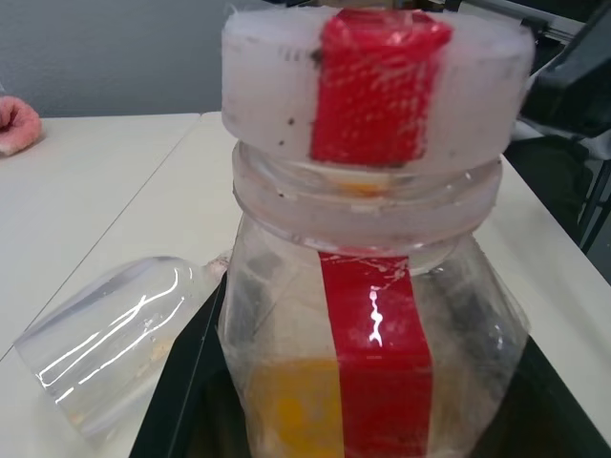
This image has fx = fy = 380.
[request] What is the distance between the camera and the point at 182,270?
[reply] around 199 millimetres
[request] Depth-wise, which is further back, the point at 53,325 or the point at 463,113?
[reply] the point at 53,325
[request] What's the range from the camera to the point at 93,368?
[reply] around 179 millimetres
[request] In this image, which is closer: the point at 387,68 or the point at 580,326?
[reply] the point at 387,68
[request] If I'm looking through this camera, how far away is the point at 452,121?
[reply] around 69 millimetres
